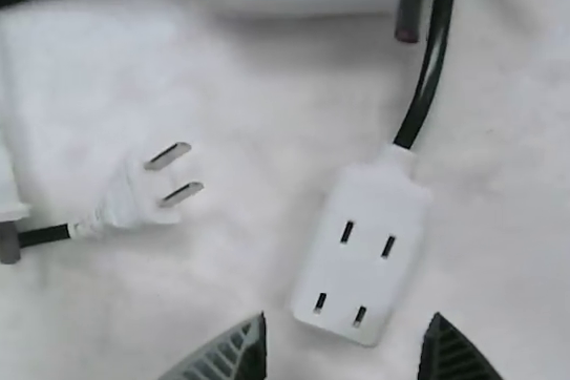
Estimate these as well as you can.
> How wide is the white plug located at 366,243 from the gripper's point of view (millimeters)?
Best guess: 29 mm.
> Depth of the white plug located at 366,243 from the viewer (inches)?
The white plug located at 366,243 sits about 5.3 in away.
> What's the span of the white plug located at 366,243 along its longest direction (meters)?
Looks like 0.057 m.
